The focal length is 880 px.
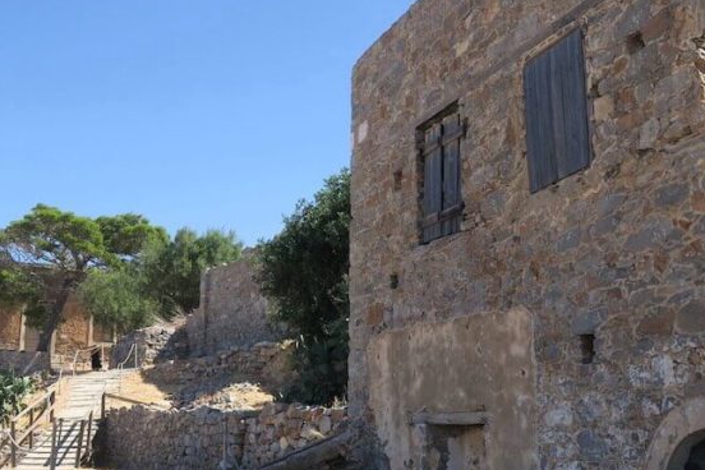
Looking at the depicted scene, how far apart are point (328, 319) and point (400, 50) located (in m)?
10.2

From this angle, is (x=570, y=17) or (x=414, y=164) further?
(x=414, y=164)

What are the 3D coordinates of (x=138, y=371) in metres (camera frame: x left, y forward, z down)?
(6.86, 28.35, 4.37)

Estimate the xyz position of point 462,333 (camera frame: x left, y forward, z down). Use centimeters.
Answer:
(-106, 842, 95)

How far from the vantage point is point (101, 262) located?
3931cm

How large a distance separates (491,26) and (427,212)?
2085mm

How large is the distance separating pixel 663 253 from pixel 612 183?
30.9 inches

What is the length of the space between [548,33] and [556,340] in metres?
2.67

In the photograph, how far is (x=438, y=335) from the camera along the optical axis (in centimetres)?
881

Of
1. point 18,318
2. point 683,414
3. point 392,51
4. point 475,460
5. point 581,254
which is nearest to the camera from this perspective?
point 683,414

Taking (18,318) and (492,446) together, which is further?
(18,318)

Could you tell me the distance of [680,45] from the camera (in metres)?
6.26

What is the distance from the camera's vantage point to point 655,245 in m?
6.26

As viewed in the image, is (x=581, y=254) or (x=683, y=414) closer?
(x=683, y=414)

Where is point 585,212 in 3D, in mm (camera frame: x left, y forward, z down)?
(-1853, 6982, -177)

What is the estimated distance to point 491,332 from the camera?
26.2 ft

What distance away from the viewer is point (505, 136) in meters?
8.18

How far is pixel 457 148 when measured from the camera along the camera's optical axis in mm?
8979

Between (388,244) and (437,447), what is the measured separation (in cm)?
245

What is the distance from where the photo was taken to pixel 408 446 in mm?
9047

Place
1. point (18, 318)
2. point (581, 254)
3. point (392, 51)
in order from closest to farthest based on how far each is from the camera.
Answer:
point (581, 254) < point (392, 51) < point (18, 318)

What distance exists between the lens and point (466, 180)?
28.5 ft

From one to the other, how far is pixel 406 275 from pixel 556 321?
8.70 feet
